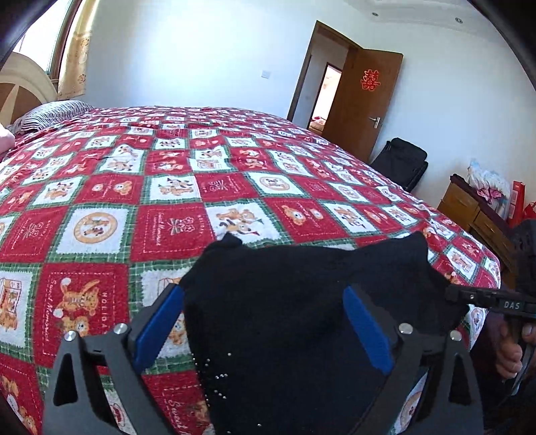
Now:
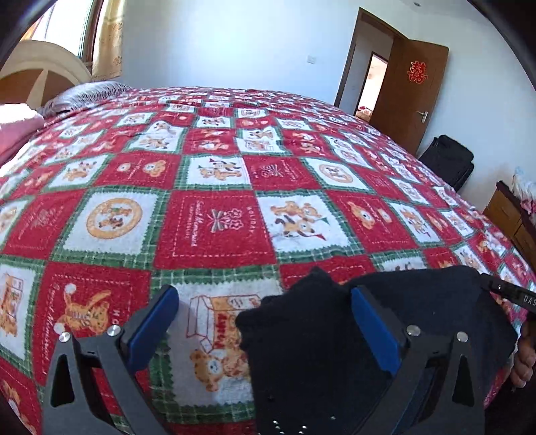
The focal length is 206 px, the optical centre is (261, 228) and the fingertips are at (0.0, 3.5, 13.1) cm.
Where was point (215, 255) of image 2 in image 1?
[175, 250]
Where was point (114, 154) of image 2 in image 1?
[87, 175]
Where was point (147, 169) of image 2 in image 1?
[117, 189]
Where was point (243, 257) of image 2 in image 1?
[195, 250]
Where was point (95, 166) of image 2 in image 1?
[72, 186]
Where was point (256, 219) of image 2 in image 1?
[204, 223]
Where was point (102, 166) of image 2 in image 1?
[79, 187]
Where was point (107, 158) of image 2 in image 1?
[82, 180]
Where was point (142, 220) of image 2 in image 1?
[118, 228]
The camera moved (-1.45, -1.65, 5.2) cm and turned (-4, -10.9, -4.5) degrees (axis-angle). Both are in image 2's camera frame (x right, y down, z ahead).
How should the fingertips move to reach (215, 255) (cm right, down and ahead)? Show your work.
In image 1: (175, 250)
Lens distortion: small
With the camera's turn undone = (175, 250) rotated by (4, 10.9, 4.5) degrees = (218, 230)
Disparity in y = 230 - 255 = -25 px
Pixels from centre = 230 - 228 = 2 px
Depth = (focal length * move down - pixels from centre * move ahead) / disparity = (206 * (-1.65) - 2 * 5.2) / (-25) = (-339.9 - 10.4) / (-25) = -350.3 / (-25) = 14.0 cm
Right of the camera = (x - centre x) * depth / focal length = (215 - 261) * 14.0 / 206 = -3.1 cm
Down from the camera = (y - centre y) * depth / focal length = (255 - 228) * 14.0 / 206 = 1.8 cm
From the fingertips = (right, down, depth) - fingertips = (-3.1, 1.8, 14.0) - (0.0, 3.5, 13.1) = (-3.1, -1.7, 0.9) cm
If I closed now, would that point be between the fingertips? maybe
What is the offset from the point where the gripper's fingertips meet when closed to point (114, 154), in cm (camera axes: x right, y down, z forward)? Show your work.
In image 1: (87, 175)
Lens distortion: too large to triangulate
Depth by eye ~ 22.0 cm
Right of the camera ~ -20.8 cm
Down from the camera ~ -10.5 cm
From the fingertips = (right, down, depth) - fingertips = (-20.8, -10.5, 22.0) - (0.0, 3.5, 13.1) = (-20.8, -14.0, 8.9) cm
If I closed now, would that point be between the fingertips? no
